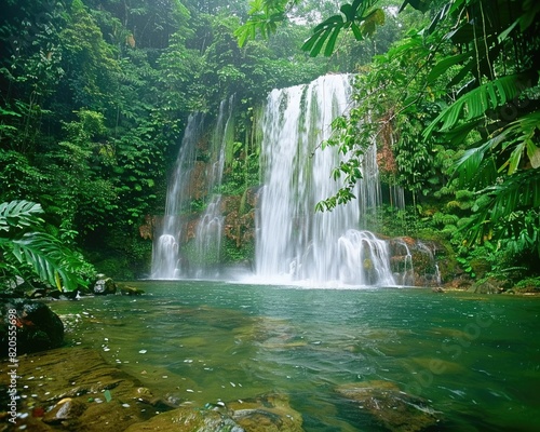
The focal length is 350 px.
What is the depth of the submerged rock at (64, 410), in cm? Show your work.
Opposite edges: (43, 416), (86, 406)
Physical size ≈ 23.8 cm
Apparent size = sqrt((86 - 43)^2 + (416 - 406)^2) = 44 px
Depth = focal length * physical size / apparent size = 350 * 23.8 / 44 = 189.3 cm
